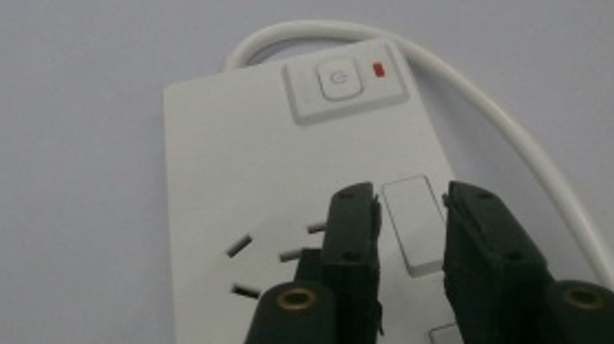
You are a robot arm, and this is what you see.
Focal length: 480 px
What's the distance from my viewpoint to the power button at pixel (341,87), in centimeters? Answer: 16.0 centimeters
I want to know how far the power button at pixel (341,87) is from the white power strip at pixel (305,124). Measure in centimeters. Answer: 1.8 centimeters
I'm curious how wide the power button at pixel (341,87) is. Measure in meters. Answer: 0.013 meters
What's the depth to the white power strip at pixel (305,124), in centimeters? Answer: 15.5 centimeters
